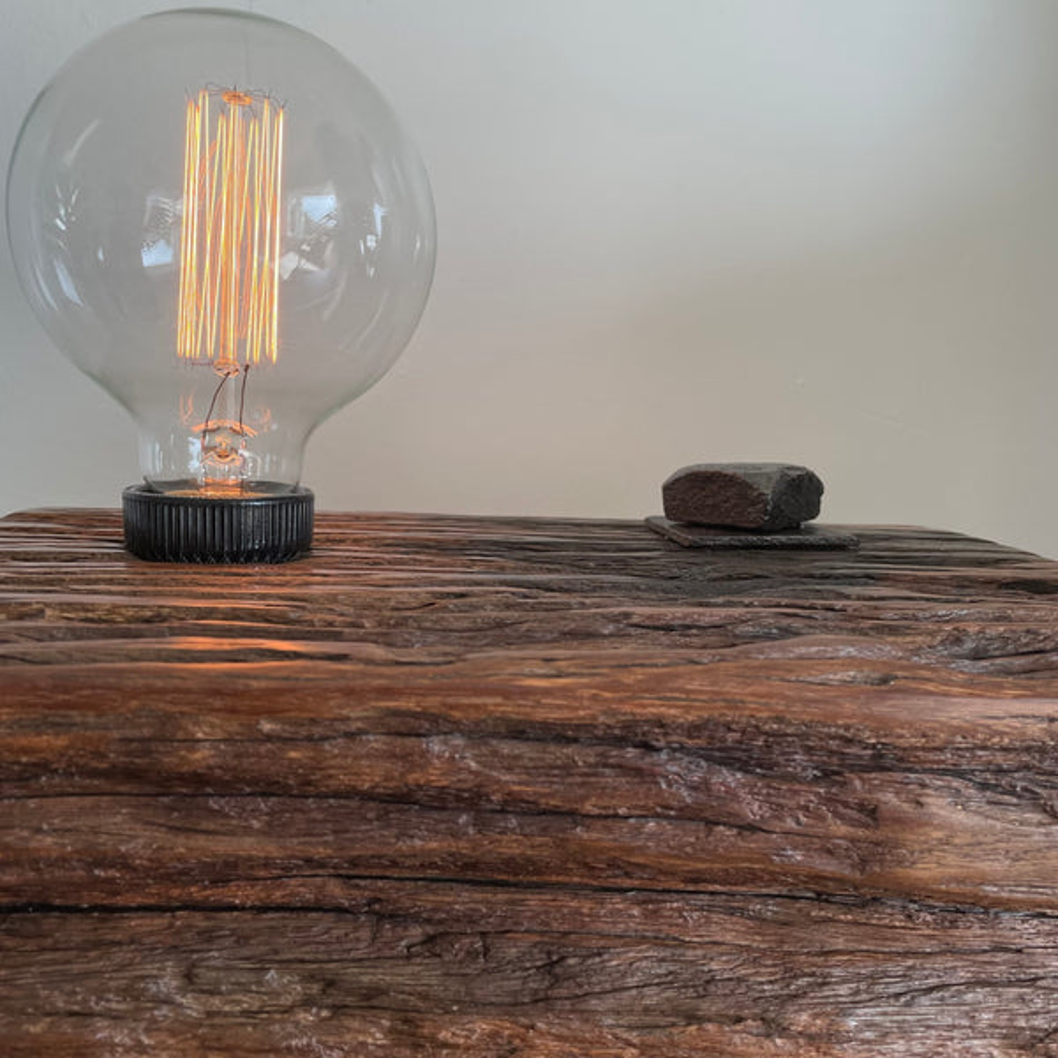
The actual length of the black bulb base at (x=217, y=526) is close to 0.051 metres.
Between the small gray stone at (x=743, y=496) and the black bulb base at (x=217, y=526), the object deeper in the scene is the small gray stone.
To fit around the glowing filament at (x=230, y=230), the fingers should spread 0.026 metres.
Measured along its longest side, the small gray stone at (x=743, y=496) is about 0.052 metres.
The glowing filament at (x=230, y=230) has a depth from the camera of 0.475 metres.
